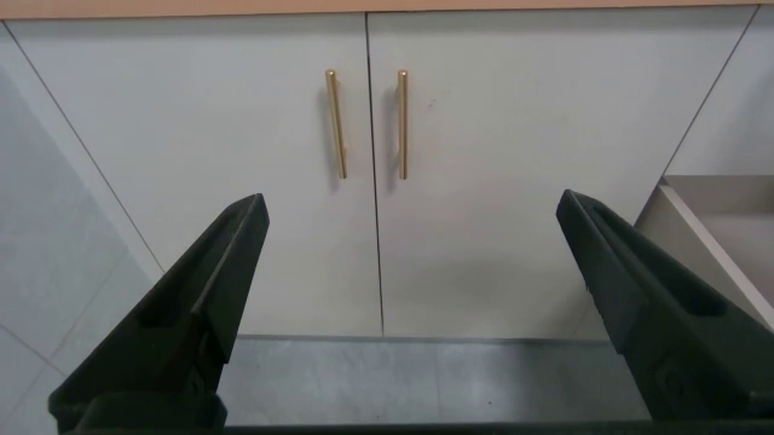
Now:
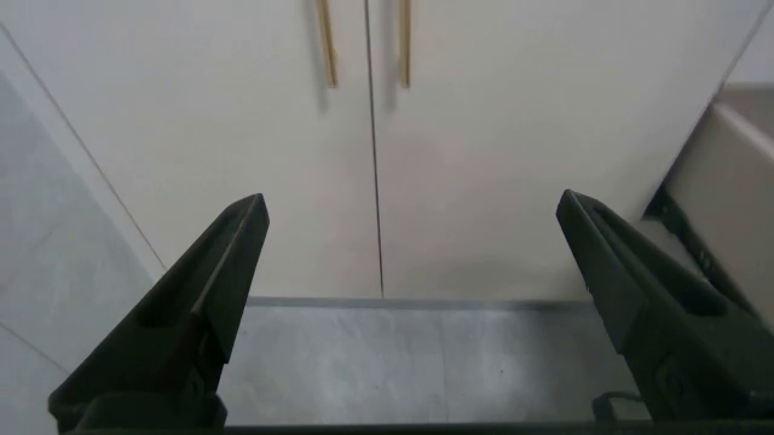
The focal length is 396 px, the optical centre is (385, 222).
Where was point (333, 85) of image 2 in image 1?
[343, 176]
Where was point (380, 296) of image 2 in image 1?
[380, 334]
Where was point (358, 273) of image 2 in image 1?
[361, 316]
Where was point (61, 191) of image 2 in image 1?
[106, 255]
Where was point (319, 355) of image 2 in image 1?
[325, 386]
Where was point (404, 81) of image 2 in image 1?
[402, 174]
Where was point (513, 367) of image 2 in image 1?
[501, 399]
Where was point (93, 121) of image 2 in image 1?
[137, 198]
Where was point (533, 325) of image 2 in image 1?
[520, 359]
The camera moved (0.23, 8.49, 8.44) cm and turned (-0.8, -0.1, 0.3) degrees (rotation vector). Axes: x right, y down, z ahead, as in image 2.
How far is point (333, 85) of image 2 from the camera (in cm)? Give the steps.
In image 1: (343, 176)
Lens distortion: small
With the camera's turn undone = (343, 176) rotated by (0.8, 0.1, -0.3) degrees = (343, 171)
Parallax in y = 171 - 85 = 86 px
Pixels from centre = 171 - 222 = -51 px
Depth = (focal length * move down - pixels from centre * move ahead) / parallax = (396 * 8.49 - (-51) * 8.44) / 86 = (3362.04 - (-430.44)) / 86 = 3792.48 / 86 = 44.1 cm
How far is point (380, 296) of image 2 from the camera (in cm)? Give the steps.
In image 1: (380, 334)
Lens distortion: small
With the camera's turn undone = (380, 334) rotated by (0.8, 0.1, -0.3) degrees = (381, 328)
Parallax in y = 328 - 296 = 32 px
Pixels from centre = 328 - 222 = 106 px
Depth = (focal length * move down - pixels from centre * move ahead) / parallax = (396 * 8.49 - 106 * 8.44) / 32 = (3362.04 - 894.64) / 32 = 2467.4 / 32 = 77.1 cm
